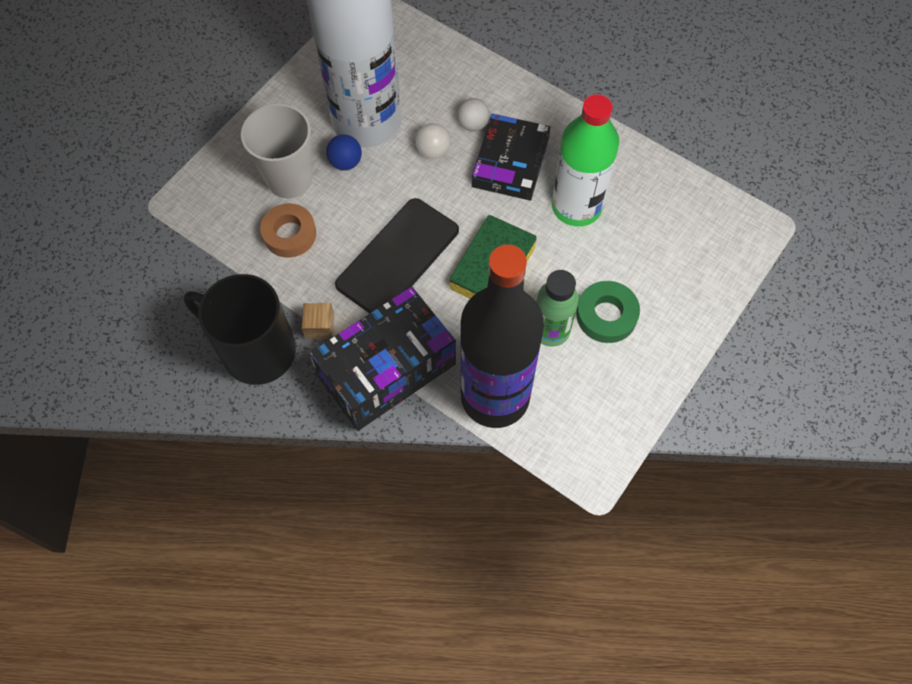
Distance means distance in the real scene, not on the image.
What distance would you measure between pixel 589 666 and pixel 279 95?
3.336 feet

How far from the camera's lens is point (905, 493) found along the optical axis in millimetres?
1658

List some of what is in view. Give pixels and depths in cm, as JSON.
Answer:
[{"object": "bottle", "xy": [585, 163], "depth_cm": 99.7}]

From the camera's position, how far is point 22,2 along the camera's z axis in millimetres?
1258

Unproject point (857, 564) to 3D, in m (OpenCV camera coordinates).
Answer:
(0.687, 0.380, 1.608)

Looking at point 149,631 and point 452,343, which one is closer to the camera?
point 452,343

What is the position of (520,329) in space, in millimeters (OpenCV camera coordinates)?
(57, -11, 821)

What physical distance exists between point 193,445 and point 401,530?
1.346 ft

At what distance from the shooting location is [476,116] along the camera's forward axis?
1.14 meters

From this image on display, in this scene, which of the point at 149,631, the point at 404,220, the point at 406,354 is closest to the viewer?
the point at 406,354

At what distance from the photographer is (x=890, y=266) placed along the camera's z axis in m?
1.09

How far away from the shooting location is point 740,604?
1.58 m

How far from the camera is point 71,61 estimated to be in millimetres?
1217

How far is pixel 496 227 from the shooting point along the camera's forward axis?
1.08 metres

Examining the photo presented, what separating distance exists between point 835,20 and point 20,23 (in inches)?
42.40

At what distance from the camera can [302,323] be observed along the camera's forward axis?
102.8 cm

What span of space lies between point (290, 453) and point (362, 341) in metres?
0.77
